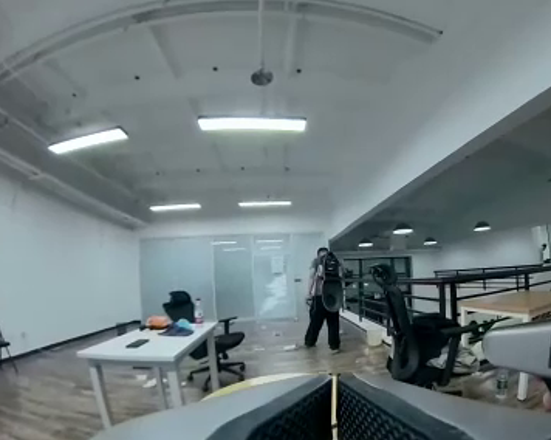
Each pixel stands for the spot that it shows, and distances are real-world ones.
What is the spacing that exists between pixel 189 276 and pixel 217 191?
7.655ft

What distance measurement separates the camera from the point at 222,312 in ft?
18.871

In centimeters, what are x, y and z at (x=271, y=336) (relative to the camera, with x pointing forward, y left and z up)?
(407.7, 14.3, -215.8)

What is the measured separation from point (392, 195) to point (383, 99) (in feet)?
4.854

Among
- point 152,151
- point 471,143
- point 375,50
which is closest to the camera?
point 471,143

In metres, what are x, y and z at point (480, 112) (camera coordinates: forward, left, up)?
(1.385, -1.559, 0.957)

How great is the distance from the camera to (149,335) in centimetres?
147.2

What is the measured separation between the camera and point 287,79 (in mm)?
3064

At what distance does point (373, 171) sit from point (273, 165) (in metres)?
2.640

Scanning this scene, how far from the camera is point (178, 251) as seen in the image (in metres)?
6.184

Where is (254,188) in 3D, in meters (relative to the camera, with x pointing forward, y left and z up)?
(6.506, 0.568, 0.856)

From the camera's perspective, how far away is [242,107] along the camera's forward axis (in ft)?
12.017

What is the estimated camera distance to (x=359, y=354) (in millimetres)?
2703

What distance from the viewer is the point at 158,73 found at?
288.5 cm

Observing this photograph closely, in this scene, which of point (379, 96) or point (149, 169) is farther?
point (149, 169)

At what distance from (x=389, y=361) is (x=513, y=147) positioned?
5.312m

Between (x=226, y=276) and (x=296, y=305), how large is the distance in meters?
1.928

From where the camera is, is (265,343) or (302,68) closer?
(302,68)

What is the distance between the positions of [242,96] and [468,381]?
4.481m

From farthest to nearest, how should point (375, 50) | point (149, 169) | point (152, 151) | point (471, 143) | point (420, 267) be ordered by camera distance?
1. point (420, 267)
2. point (149, 169)
3. point (152, 151)
4. point (375, 50)
5. point (471, 143)

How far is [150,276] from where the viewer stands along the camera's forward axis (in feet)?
19.929

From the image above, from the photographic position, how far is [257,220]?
6.276 meters

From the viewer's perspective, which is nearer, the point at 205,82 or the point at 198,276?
the point at 205,82
